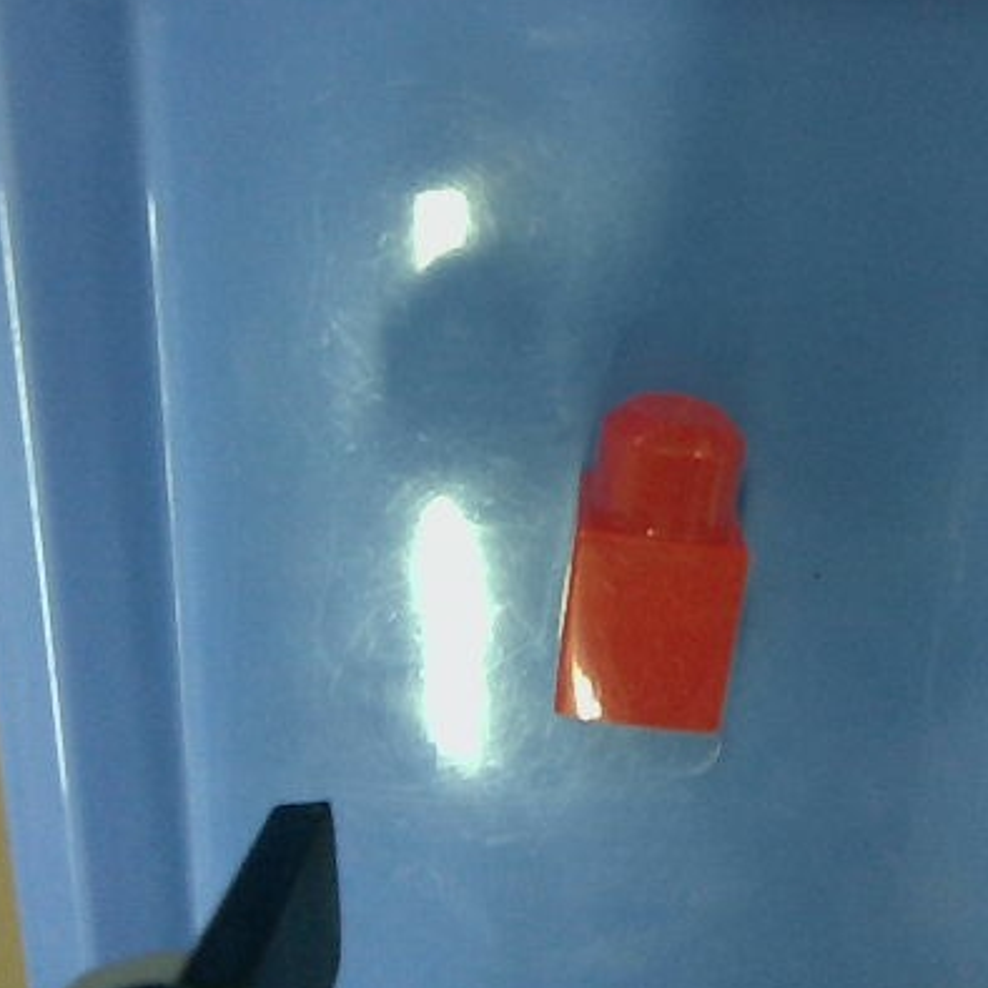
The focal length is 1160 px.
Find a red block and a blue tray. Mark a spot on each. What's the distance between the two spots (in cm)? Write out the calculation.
Red block: pixel (653, 590), depth ≈ 20.5 cm
Blue tray: pixel (13, 425), depth ≈ 20.1 cm
Gap in the image plane ≈ 11.4 cm
Depth gap = 20.5 − 20.1 = 0.4 cm
Straight-line distance = √(gap in the image plane² + depth gap²) = √(11.4² + 0.4²) = 11.4 cm
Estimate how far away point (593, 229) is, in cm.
21.6
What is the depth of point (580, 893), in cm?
26.2
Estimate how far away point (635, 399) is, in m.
0.222
